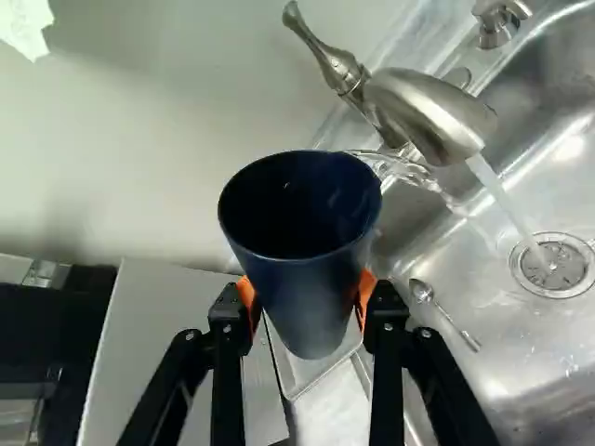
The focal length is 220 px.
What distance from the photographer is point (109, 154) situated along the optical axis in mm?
369

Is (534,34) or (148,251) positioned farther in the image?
(148,251)

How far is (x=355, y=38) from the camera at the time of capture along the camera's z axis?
0.372 meters

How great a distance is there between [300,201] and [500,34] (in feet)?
1.420

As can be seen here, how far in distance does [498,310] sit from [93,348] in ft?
2.246

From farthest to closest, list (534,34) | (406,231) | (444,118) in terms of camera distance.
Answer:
(406,231)
(534,34)
(444,118)

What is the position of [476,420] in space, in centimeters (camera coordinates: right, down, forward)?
(6.4, 7.1, 8.1)

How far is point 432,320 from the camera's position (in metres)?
0.479

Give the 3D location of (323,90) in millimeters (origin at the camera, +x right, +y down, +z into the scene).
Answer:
(32, -263, 411)

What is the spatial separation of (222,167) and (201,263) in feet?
0.955

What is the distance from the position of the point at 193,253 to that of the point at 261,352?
0.298 m

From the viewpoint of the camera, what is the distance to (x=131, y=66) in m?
0.307

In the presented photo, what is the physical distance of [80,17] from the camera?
257 millimetres

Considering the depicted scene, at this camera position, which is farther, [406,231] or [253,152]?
[406,231]

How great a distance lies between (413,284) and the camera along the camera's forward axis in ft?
1.687

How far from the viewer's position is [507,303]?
1.338 feet

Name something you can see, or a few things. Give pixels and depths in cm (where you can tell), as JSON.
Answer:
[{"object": "dark blue cup", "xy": [311, 297]}, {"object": "spoon", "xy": [422, 289], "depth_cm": 50.1}, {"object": "faucet", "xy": [428, 111], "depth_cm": 16.4}, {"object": "sink", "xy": [482, 372], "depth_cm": 40.0}]

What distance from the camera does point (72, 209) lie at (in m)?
0.406
